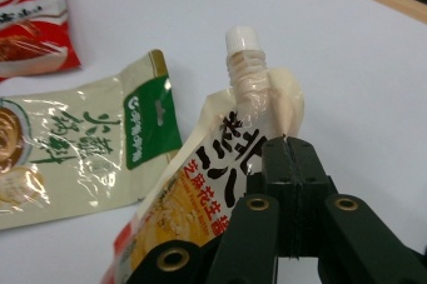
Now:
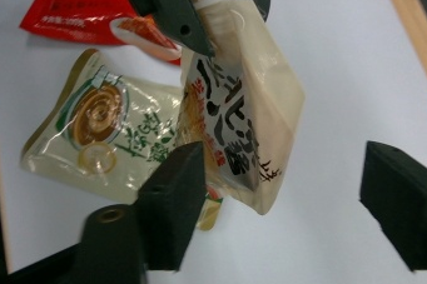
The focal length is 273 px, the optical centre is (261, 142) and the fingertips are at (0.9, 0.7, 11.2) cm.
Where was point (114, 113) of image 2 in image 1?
[15, 132]
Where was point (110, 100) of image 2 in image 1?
[4, 123]
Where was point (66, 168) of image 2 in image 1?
out of view
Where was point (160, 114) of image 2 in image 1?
[71, 110]
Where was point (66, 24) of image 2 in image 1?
out of view
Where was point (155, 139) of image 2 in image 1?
[78, 135]
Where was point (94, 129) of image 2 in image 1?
out of view
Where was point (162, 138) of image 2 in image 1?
[85, 131]
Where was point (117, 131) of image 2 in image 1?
[28, 149]
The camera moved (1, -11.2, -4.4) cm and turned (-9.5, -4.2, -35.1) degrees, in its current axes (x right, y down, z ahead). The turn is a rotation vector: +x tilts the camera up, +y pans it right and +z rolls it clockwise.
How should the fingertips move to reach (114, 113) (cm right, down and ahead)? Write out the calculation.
Match in image 1: (15, 132)
Lens distortion: small
Corrected for the turn = (15, 132) rotated by (9.5, 4.2, 35.1) degrees = (97, -45)
Parallax in y = -45 - 113 = -158 px
Pixels from centre = -45 - 142 = -187 px
Depth = (focal length · move down - pixels from centre · move ahead) / parallax = (273 · (-11.2) - (-187) · (-4.4)) / (-158) = (-3057.6 - 822.8) / (-158) = -3880.4 / (-158) = 24.6 cm
Right of the camera = (x - centre x) · depth / focal length = (114 - 261) · 24.6 / 273 = -13.2 cm
Down from the camera = (y - centre y) · depth / focal length = (113 - 142) · 24.6 / 273 = -2.6 cm
Offset = (right, down, depth) - fingertips = (-13.2, -2.6, 24.6) - (0.9, 0.7, 11.2) = (-14.1, -3.3, 13.4) cm
Between the fingers? no
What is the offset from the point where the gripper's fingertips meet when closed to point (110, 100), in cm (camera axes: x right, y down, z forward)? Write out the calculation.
Match in image 1: (4, 123)
Lens distortion: small
Corrected for the turn = (4, 123) rotated by (9.5, 4.2, 35.1) degrees = (92, -60)
Parallax in y = -60 - 100 = -160 px
Pixels from centre = -60 - 142 = -202 px
Depth = (focal length · move down - pixels from centre · move ahead) / parallax = (273 · (-11.2) - (-202) · (-4.4)) / (-160) = (-3057.6 - 888.8) / (-160) = -3946.4 / (-160) = 24.7 cm
Right of the camera = (x - centre x) · depth / focal length = (110 - 261) · 24.7 / 273 = -13.7 cm
Down from the camera = (y - centre y) · depth / focal length = (100 - 142) · 24.7 / 273 = -3.8 cm
Offset = (right, down, depth) - fingertips = (-13.7, -3.8, 24.7) - (0.9, 0.7, 11.2) = (-14.6, -4.5, 13.5) cm
Between the fingers? no
